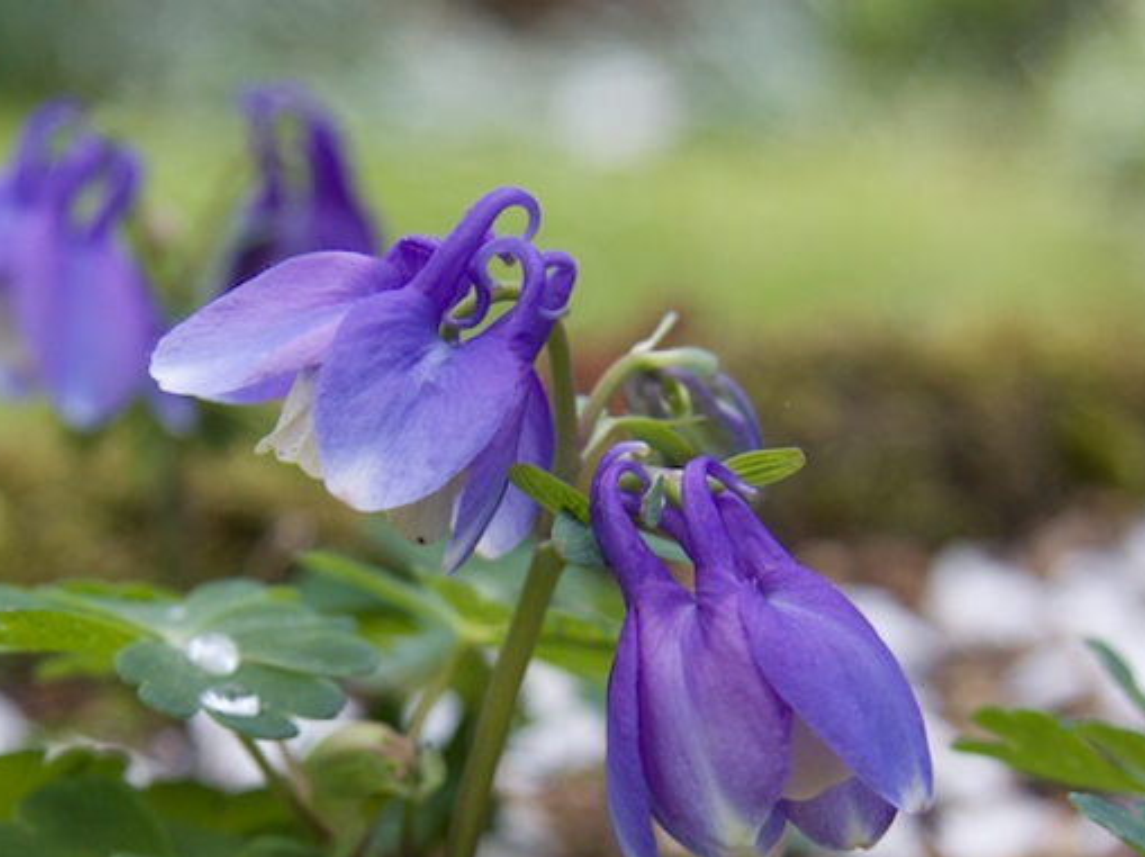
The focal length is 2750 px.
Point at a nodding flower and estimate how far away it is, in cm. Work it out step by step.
Pixel: (741, 687)
Endpoints: (624, 448), (822, 844)
Span in the image = sqrt((822 - 624)^2 + (844 - 448)^2) = 443 px
Real span: about 4.2 cm
Depth = focal length * real span / span in the image = 2750 * 4.2 / 443 = 26.1 cm
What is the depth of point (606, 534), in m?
0.267
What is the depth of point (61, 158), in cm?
42.5
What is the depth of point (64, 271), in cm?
40.9
